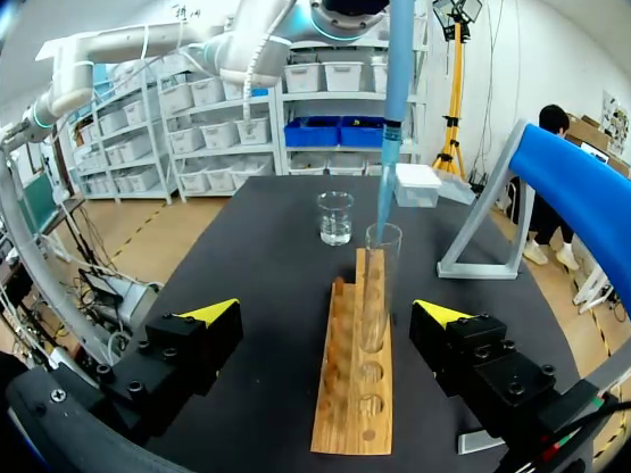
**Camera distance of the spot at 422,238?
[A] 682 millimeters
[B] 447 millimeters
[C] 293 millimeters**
[B] 447 millimeters

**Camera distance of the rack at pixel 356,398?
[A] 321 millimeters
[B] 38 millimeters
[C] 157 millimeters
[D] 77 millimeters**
[C] 157 millimeters

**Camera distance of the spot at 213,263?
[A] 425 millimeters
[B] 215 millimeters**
[A] 425 millimeters

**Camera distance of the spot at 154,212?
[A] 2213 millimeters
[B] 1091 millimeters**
[A] 2213 millimeters

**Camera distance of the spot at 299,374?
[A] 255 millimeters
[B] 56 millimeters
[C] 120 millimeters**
[A] 255 millimeters

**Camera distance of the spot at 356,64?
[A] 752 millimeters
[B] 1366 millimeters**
[B] 1366 millimeters

